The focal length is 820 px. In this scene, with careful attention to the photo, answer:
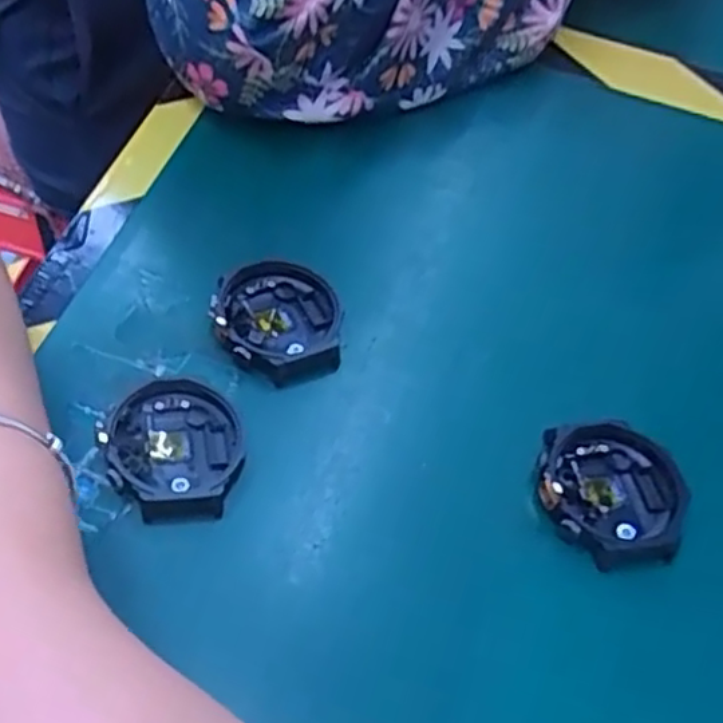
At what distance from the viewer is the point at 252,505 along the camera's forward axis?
279 millimetres

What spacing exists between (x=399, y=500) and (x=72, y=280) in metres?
0.16

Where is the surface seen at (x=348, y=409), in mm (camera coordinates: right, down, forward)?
(-7, 19, 310)

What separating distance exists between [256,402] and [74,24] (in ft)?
1.36

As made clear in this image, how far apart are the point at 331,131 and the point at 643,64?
181mm

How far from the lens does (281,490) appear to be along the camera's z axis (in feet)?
0.93

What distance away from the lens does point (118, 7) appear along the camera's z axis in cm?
55.6

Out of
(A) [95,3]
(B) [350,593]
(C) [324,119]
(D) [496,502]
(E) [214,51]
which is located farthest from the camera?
(A) [95,3]

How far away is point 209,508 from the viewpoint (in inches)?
10.61

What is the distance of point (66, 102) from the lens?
0.62 m

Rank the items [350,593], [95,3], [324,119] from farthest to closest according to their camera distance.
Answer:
[95,3], [324,119], [350,593]

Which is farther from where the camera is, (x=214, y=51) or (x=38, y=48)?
(x=38, y=48)

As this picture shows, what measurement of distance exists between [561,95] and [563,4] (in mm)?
42

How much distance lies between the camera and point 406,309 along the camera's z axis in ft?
1.13

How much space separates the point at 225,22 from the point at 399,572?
235 millimetres

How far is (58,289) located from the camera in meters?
0.32

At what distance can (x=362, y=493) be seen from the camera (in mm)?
292

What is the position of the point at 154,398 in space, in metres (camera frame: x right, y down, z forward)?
(-0.077, 0.014, 0.291)

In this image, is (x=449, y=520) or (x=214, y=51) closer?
(x=449, y=520)

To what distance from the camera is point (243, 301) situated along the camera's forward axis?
12.99 inches

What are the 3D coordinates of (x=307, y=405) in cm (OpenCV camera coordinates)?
(-2.3, 1.8, 30.9)

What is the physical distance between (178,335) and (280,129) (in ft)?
0.41

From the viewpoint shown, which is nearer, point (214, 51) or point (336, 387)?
point (336, 387)
